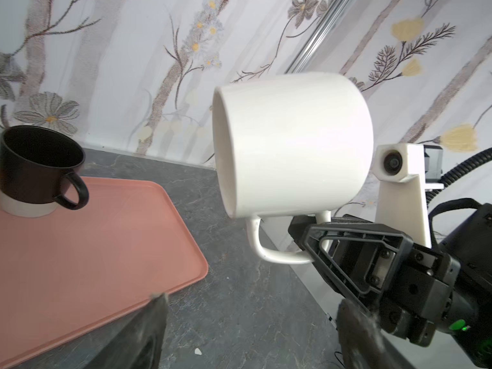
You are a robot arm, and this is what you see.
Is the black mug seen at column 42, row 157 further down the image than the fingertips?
No.
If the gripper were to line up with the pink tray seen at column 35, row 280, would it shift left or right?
The pink tray seen at column 35, row 280? left.
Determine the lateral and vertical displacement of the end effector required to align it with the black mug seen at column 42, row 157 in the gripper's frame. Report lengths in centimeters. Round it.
The in-plane displacement from the gripper axis to the black mug seen at column 42, row 157 amounts to 32 cm to the left and 3 cm down.
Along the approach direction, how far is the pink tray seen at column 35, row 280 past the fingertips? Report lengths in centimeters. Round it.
Around 14 cm forward.
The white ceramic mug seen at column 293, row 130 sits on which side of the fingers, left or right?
Looks like right.
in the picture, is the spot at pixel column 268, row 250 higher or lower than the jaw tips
In the picture, the spot at pixel column 268, row 250 appears higher than the jaw tips.
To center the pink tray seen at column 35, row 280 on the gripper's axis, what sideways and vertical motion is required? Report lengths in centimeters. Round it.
To line the gripper up with the pink tray seen at column 35, row 280 in its own frame, it should move 27 cm to the left and 14 cm down.
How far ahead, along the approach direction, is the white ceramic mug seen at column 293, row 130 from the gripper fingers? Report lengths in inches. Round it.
2 in.
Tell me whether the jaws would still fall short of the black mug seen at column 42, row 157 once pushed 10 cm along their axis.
Yes
